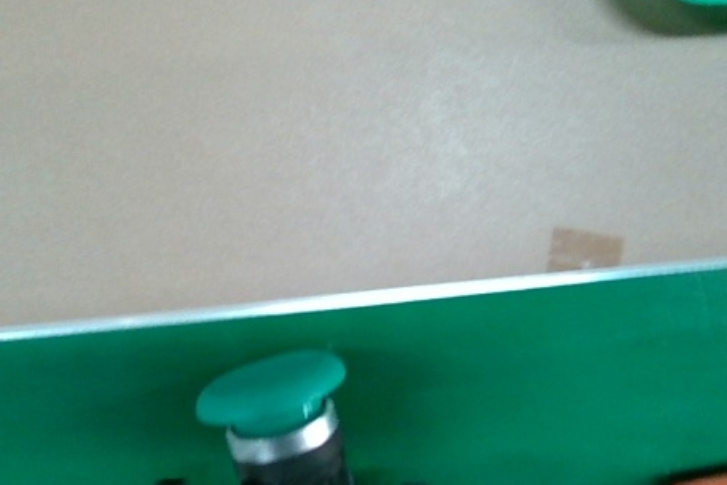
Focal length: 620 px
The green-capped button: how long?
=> roughly 4.0 cm
